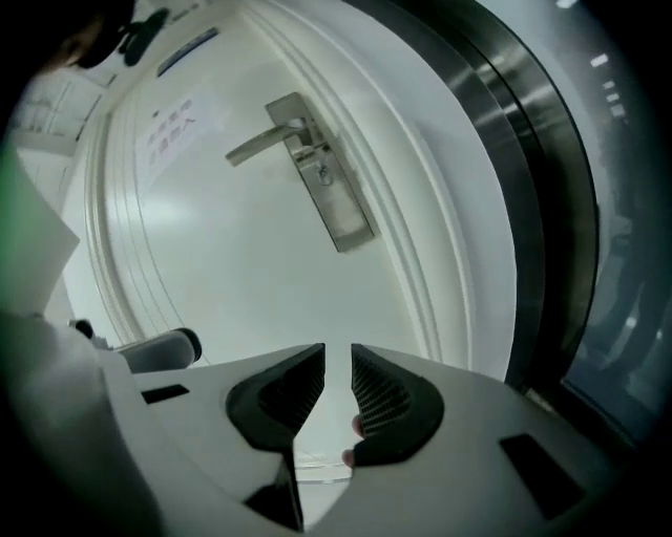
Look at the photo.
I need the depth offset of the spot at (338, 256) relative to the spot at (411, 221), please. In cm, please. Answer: ~4.3 centimeters.
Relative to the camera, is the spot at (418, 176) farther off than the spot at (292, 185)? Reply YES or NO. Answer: NO.
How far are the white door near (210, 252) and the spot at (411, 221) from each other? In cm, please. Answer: ~37.5 centimeters.
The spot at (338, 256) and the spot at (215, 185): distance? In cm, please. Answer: ~28.1 centimeters.
